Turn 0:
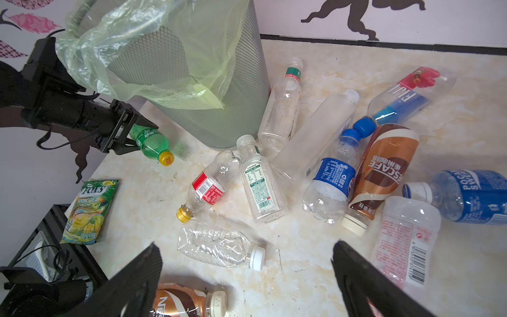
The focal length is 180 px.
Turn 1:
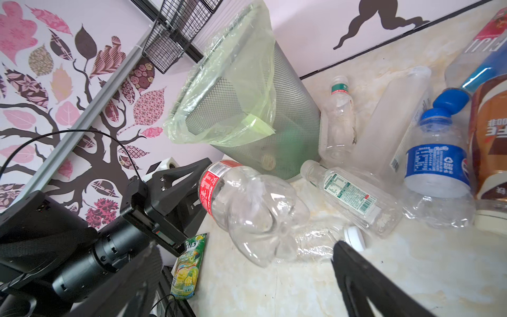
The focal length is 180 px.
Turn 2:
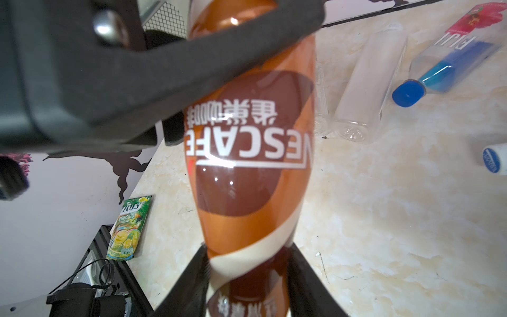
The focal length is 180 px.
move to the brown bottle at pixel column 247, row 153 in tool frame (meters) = right: 0.001; up: 0.061; back: 0.010
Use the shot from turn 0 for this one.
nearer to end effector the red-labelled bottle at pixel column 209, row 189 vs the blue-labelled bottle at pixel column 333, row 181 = blue-labelled bottle
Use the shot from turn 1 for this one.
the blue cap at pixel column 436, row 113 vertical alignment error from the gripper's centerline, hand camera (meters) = up: 0.017
